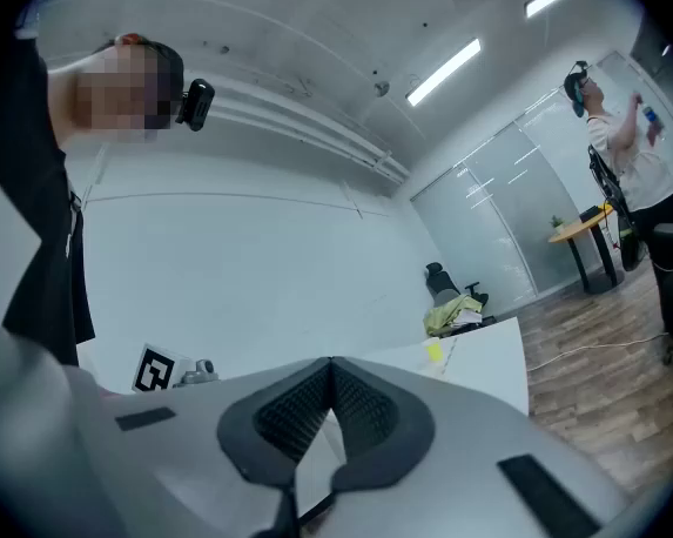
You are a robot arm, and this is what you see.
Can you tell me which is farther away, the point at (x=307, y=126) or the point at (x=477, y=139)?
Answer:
point at (x=477, y=139)
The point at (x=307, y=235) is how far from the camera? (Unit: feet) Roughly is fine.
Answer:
5
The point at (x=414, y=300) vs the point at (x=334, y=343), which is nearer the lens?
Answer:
point at (x=334, y=343)
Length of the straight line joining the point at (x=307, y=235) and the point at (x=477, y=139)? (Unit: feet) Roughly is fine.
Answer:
9
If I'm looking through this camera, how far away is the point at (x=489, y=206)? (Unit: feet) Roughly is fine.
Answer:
6
